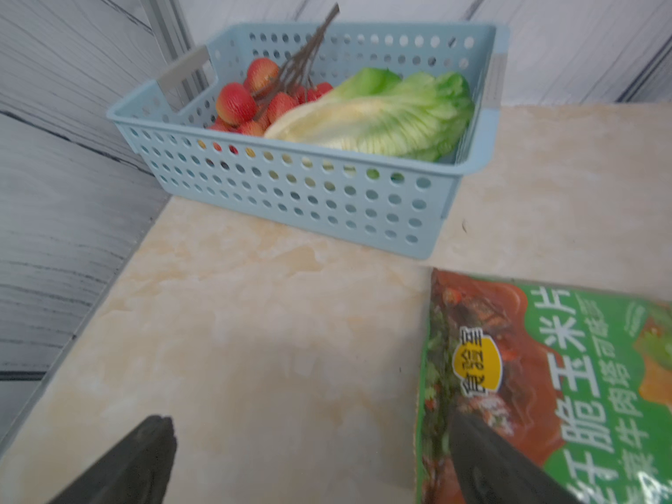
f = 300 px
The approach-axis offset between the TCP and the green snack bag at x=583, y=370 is 3.2 centimeters.
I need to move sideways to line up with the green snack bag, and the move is 12.5 centimeters to the right.
